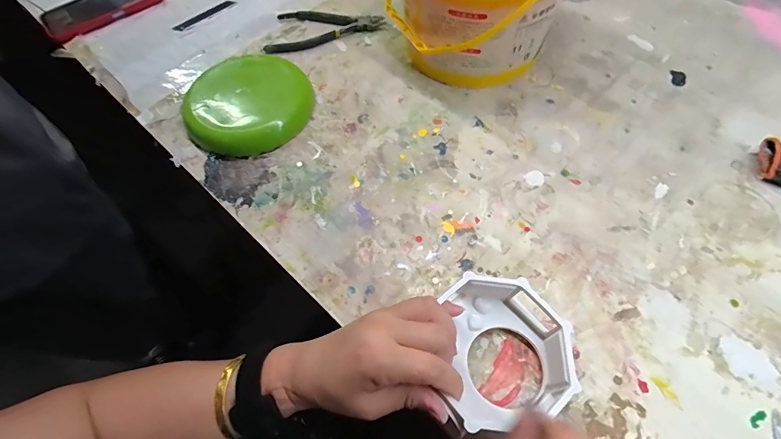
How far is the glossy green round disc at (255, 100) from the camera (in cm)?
47.8
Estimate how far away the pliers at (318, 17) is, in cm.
56.3
